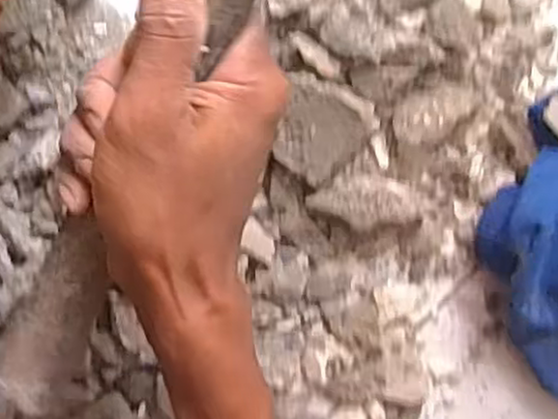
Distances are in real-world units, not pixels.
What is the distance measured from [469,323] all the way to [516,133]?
0.377 feet

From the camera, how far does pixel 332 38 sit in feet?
1.267

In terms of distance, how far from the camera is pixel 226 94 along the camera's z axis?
0.256 metres

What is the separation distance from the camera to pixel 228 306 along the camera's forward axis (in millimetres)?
271

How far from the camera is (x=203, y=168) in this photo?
0.813 feet

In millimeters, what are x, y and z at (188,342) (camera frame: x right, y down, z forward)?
(-32, 46, 264)

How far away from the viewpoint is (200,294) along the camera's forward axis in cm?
26.4

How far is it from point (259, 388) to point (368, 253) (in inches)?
6.84

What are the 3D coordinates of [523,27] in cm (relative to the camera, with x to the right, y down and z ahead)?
(13.8, -10.4, 41.8)

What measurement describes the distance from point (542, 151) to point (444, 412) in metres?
0.165

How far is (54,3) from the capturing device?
0.384 metres

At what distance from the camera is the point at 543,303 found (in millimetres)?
413

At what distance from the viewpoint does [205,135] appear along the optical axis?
247mm

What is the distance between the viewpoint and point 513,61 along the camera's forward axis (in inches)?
16.66

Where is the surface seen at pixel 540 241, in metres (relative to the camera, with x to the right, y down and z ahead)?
(0.132, 0.015, 0.391)

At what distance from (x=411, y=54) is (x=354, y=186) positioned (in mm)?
77

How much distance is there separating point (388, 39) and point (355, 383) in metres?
0.195

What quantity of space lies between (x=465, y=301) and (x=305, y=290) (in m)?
0.095
